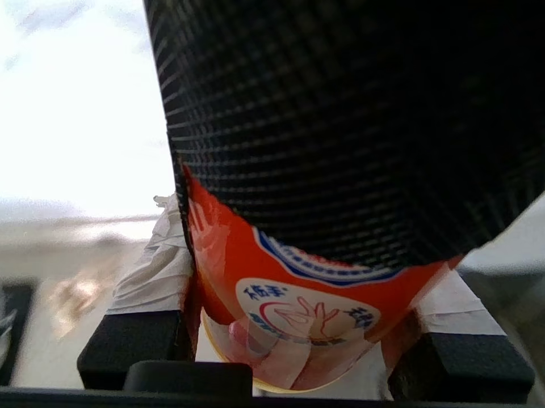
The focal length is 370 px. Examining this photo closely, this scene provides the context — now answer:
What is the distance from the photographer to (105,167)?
433 millimetres

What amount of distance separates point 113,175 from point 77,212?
8.7cm

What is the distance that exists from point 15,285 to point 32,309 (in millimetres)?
46

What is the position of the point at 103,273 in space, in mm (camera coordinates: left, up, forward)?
(234, -97, 493)

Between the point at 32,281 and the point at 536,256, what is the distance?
2.381 ft

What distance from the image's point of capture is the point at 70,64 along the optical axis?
323mm

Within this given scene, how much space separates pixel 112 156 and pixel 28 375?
0.279 meters

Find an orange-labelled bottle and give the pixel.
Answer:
[318, 169]

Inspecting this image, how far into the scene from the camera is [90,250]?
518 mm

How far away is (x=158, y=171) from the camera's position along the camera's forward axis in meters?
0.452

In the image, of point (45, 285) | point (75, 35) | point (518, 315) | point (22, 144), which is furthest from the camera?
point (518, 315)

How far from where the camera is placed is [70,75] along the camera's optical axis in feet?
1.087

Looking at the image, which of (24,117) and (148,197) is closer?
(24,117)

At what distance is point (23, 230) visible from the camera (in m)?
0.484

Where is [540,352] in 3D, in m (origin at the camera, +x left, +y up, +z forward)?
(-0.478, -0.266, 0.679)

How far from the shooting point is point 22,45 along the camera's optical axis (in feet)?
0.993

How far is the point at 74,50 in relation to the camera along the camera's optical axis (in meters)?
0.313

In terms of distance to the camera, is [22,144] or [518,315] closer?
[22,144]
